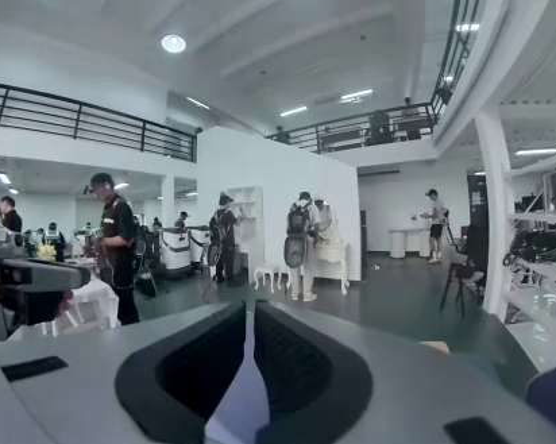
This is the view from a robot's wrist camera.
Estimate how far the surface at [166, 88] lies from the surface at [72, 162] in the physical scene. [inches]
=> 126 in.
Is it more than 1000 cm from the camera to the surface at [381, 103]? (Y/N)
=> N.
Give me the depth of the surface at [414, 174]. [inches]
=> 194 in.
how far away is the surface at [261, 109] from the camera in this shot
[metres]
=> 7.42 m.
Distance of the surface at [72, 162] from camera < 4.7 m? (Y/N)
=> Y.
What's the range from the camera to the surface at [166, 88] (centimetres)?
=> 423 cm.
